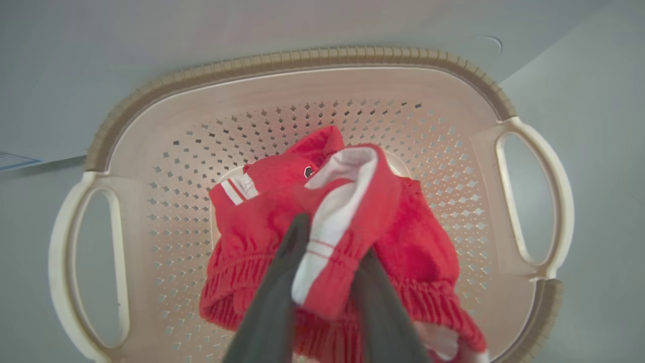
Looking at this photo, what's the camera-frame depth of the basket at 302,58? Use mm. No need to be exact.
Close to 138 millimetres.

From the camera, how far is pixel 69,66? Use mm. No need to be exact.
Estimated at 111 millimetres.

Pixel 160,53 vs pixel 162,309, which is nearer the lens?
Pixel 160,53 is nearer.

